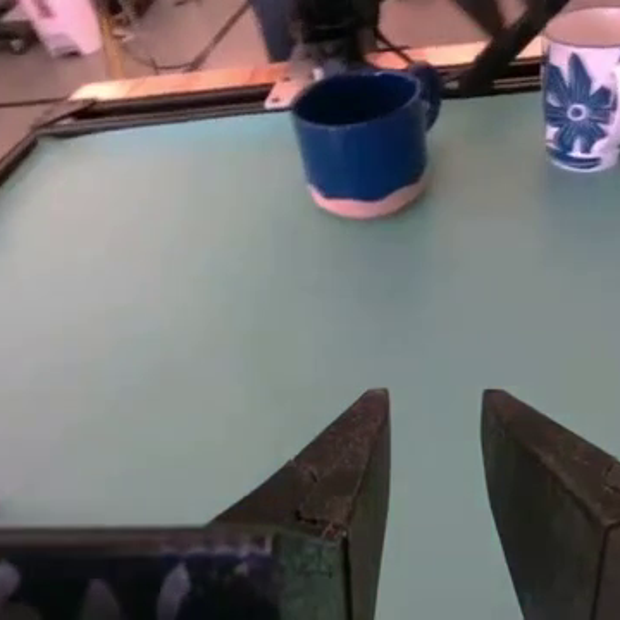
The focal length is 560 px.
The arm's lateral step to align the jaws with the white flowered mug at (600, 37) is 15.0 cm right.
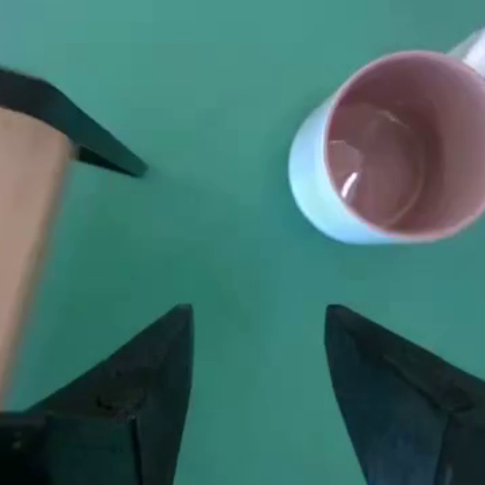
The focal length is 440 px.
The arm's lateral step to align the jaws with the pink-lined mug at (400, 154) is 11.1 cm right.
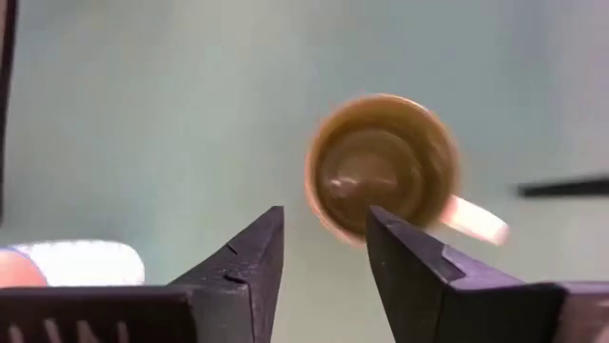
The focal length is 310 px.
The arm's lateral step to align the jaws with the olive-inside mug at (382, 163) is 4.4 cm right.
